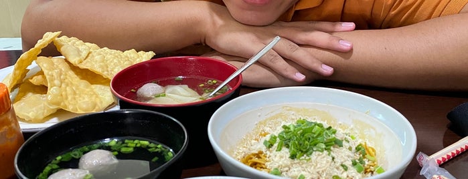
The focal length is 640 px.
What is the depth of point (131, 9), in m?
0.81
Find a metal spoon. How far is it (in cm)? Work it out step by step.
Pixel: (247, 64)
Endpoints: (208, 97), (280, 37)
Size in the image = sqrt((280 - 208)**2 + (97 - 37)**2) = 94 px
Real size ~ 9.6 cm
Depth = focal length * real size / size in the image = 640 * 9.6 / 94 = 65.4 cm
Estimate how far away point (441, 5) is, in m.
0.76
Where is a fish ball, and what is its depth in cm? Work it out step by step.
Pixel: (98, 162)
Endpoints: (79, 162), (118, 162)
Size in the image = 118 - 79 = 39 px
Real size ~ 3.1 cm
Depth = focal length * real size / size in the image = 640 * 3.1 / 39 = 50.9 cm
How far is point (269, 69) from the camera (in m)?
0.74
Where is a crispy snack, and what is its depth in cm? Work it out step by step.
Pixel: (99, 56)
Endpoints: (53, 43), (154, 55)
Size in the image = sqrt((154 - 53)**2 + (55 - 43)**2) = 102 px
Real size ~ 11.1 cm
Depth = focal length * real size / size in the image = 640 * 11.1 / 102 = 69.6 cm
